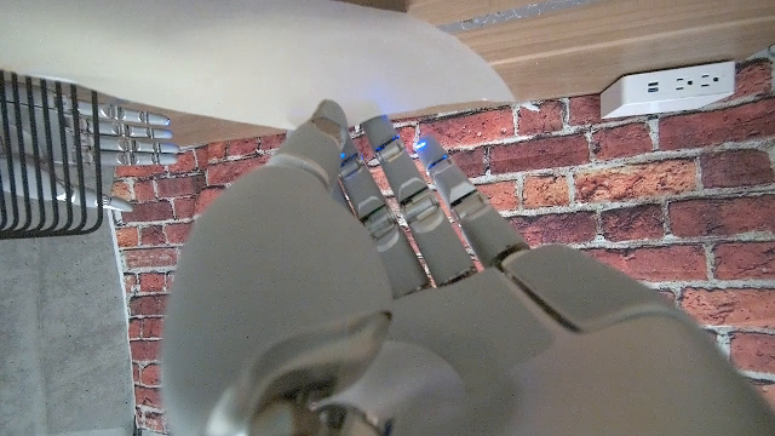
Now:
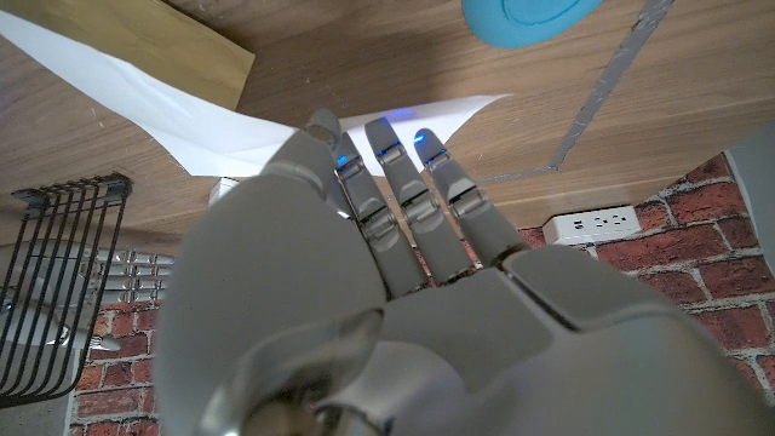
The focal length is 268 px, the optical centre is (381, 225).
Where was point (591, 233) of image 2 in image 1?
[666, 98]
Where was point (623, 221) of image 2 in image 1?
[713, 82]
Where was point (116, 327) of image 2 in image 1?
[139, 194]
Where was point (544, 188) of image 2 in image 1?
[635, 23]
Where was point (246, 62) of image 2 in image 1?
out of view
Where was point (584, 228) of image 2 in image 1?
[658, 91]
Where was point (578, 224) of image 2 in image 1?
[652, 86]
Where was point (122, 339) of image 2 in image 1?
[148, 205]
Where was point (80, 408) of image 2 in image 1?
[128, 261]
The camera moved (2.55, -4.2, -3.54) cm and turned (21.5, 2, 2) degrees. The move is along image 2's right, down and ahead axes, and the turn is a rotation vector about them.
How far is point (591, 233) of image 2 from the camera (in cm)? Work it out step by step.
Match in image 1: (666, 98)
Lens distortion: small, but non-square pixels can throw off triangulation
Estimated depth ≈ 50.5 cm
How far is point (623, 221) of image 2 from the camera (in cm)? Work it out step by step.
Match in image 1: (713, 82)
Lens distortion: small, but non-square pixels can throw off triangulation
Estimated depth ≈ 49.6 cm
